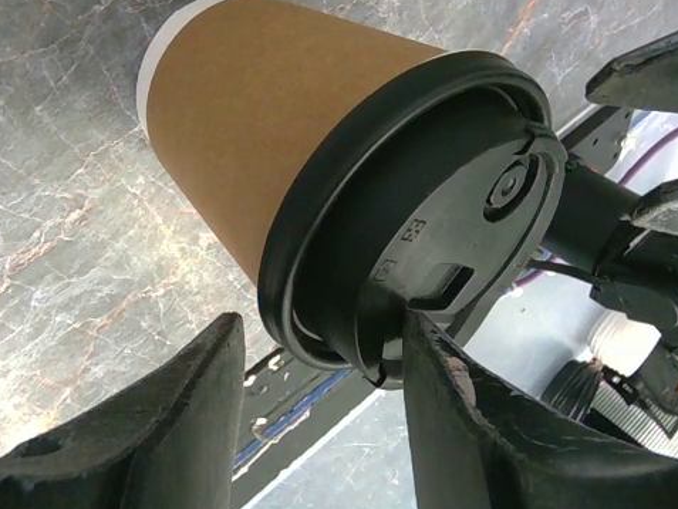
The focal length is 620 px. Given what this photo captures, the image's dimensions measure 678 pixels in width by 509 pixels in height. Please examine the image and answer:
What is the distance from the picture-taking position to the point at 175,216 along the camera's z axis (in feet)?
0.74

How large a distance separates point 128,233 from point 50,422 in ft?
0.29

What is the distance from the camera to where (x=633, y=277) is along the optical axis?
1.189 feet

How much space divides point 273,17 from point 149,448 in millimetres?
123

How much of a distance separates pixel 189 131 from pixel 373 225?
0.06m

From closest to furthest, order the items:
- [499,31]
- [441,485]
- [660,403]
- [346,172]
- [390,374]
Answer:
[441,485] < [346,172] < [390,374] < [499,31] < [660,403]

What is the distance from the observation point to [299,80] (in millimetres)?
137

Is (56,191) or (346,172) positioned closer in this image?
(346,172)

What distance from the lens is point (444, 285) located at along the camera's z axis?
0.15 m

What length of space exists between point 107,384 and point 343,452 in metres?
0.25

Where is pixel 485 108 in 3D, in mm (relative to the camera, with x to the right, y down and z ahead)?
(31, -31, 129)

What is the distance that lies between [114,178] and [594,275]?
30.3 centimetres

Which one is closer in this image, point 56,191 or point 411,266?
point 411,266

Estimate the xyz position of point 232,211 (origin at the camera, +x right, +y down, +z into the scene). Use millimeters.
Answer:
(-25, -10, 141)

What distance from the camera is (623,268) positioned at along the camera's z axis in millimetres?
370

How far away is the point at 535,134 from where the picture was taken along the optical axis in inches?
5.15

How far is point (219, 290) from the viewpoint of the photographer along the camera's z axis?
0.870 ft

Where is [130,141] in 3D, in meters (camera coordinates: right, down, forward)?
(-0.067, -0.036, 0.194)

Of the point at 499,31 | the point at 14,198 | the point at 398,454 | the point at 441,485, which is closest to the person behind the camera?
the point at 441,485

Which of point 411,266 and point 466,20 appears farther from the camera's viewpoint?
point 466,20

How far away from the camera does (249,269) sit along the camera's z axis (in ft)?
0.46

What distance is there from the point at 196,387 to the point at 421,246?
56 millimetres

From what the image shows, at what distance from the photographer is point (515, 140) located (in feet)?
0.41
